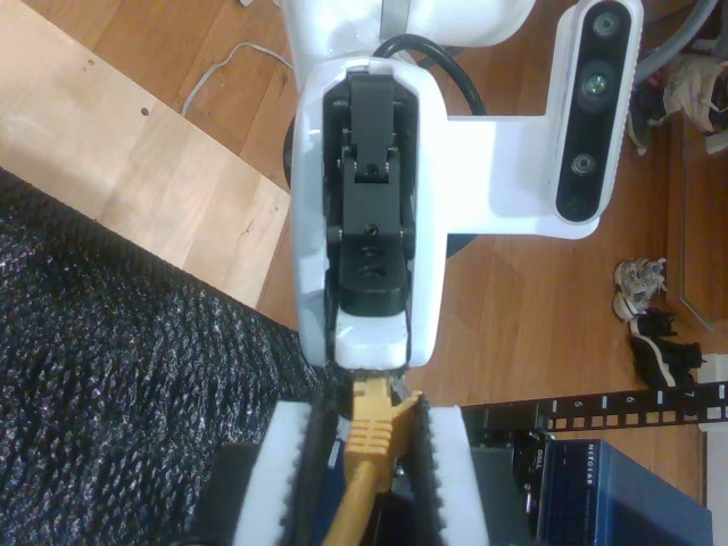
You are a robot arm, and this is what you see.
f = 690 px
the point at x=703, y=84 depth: 3.611 m
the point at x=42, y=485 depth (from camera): 0.455 m
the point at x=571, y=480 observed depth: 0.529 m
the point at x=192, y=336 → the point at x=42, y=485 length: 0.146 m
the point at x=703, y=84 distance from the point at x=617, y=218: 1.036 m
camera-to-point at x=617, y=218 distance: 3.177 m
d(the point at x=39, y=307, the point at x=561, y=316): 2.398 m
